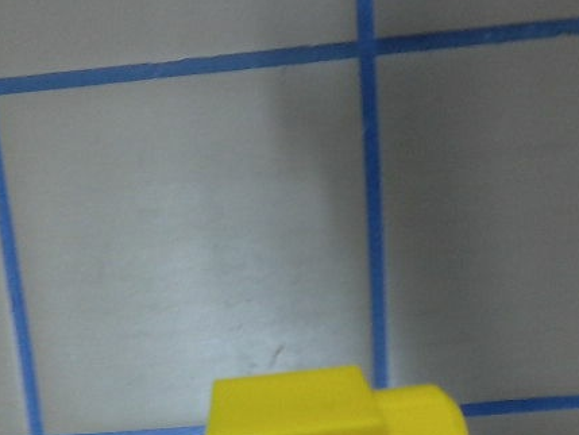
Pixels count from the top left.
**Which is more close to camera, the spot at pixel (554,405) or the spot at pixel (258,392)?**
the spot at pixel (258,392)

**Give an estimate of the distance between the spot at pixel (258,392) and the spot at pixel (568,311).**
32.7 cm

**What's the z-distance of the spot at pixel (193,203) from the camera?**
40.4 cm

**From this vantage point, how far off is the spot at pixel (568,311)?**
40.8 cm

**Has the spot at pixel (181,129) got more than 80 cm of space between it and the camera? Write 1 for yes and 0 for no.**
0

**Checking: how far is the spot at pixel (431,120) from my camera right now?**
39.3 cm

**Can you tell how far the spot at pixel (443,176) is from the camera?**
39.7 cm

